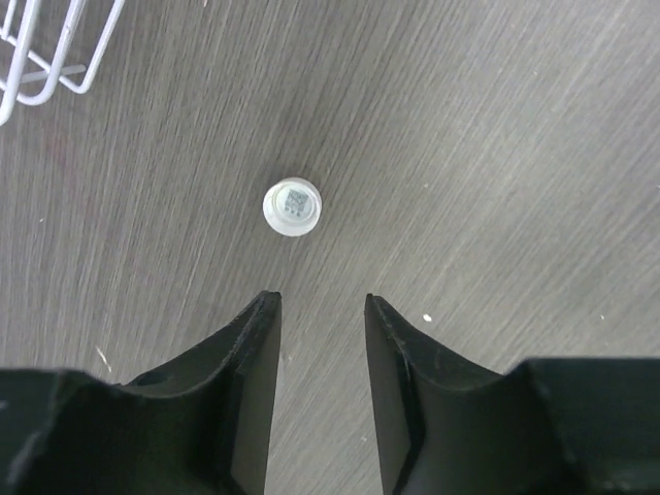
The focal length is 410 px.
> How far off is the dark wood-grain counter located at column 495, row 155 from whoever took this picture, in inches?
Roughly 7.9 inches from the viewpoint.
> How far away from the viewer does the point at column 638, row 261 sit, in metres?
I'd say 0.210 metres.
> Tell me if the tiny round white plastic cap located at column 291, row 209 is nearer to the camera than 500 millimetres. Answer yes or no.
yes
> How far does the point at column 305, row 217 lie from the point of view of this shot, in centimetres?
About 21.9 centimetres from the camera.
